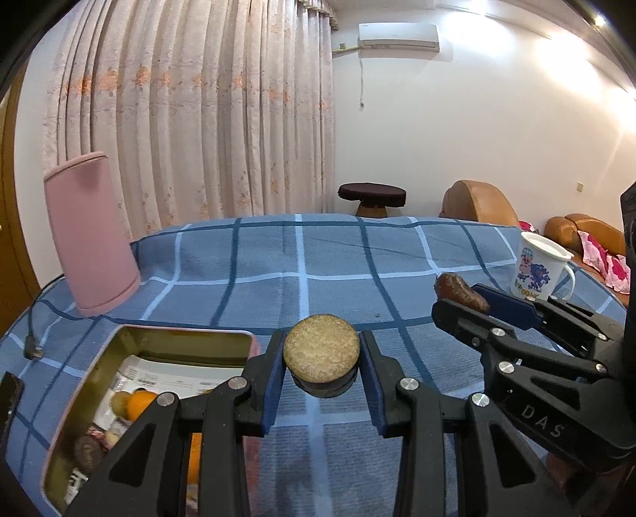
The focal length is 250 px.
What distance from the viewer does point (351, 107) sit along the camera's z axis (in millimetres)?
2098

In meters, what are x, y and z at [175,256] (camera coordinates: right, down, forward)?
(-0.241, -0.029, 0.356)

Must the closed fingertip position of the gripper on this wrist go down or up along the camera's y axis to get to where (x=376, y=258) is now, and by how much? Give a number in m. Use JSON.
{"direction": "up", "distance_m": 0.059}

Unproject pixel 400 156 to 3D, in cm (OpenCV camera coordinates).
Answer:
(82.1, -120.7, 221.0)

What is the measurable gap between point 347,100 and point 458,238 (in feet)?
7.917

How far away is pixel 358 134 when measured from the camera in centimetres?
222.5

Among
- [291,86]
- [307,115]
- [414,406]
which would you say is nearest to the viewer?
[414,406]

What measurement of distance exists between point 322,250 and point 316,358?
284 millimetres

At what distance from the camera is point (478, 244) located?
1.259 feet

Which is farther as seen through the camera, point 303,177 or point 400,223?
point 303,177

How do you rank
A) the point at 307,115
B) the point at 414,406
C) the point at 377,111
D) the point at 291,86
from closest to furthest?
1. the point at 414,406
2. the point at 291,86
3. the point at 307,115
4. the point at 377,111

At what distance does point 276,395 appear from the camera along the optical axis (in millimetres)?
86

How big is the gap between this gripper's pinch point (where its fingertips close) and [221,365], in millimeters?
125

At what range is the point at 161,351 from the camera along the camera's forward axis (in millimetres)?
196

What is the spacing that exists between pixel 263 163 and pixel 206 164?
449mm

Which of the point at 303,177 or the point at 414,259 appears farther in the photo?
the point at 303,177

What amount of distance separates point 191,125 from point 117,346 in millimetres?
1166

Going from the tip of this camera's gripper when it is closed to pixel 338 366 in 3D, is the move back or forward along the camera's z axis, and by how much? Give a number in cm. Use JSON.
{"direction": "back", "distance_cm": 3.5}

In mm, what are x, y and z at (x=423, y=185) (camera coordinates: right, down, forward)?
(1074, -920, 2263)

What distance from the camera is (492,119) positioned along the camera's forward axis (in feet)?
5.373

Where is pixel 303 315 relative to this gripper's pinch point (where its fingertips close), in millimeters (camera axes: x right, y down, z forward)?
(-19, 11, 140)

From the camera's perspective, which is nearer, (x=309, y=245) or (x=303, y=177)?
(x=309, y=245)

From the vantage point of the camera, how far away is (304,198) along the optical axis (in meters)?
2.098

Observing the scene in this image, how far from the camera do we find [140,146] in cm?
68.7

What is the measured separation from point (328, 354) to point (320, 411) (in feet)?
0.324

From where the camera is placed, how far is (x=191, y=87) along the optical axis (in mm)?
800

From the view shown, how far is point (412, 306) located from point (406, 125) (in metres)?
2.447
